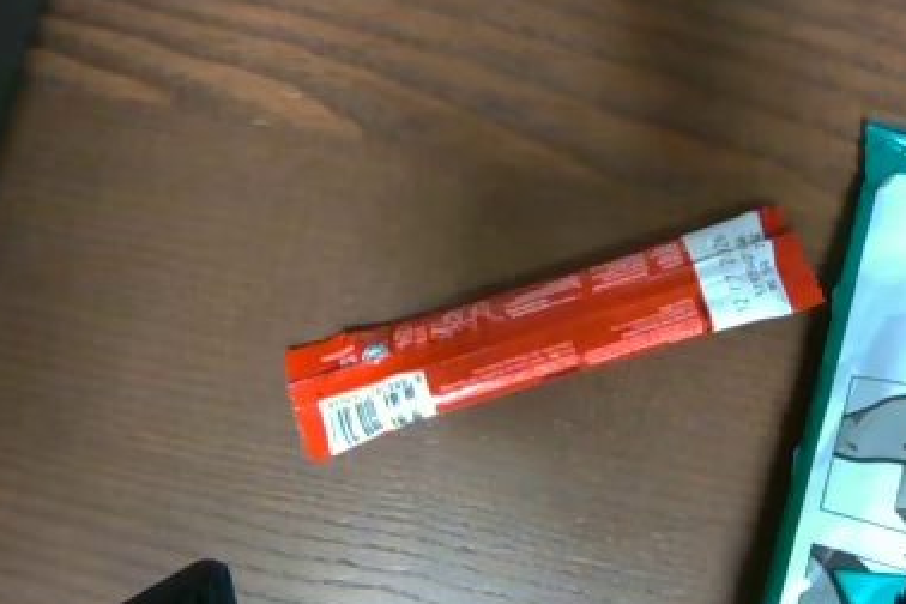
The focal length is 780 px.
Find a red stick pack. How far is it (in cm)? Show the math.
Location: (379, 377)
Edge pixels: (295, 407), (800, 249)
Span in pixels = √((800 − 295)² + (407 − 249)²) = 529 px
Physical span ≈ 15.7 cm
Distance = focal length × physical span / span in pixels = 780 × 15.7 / 529 = 23.1 cm
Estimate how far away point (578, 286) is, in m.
0.231
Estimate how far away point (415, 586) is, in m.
0.228
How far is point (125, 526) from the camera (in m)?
0.228
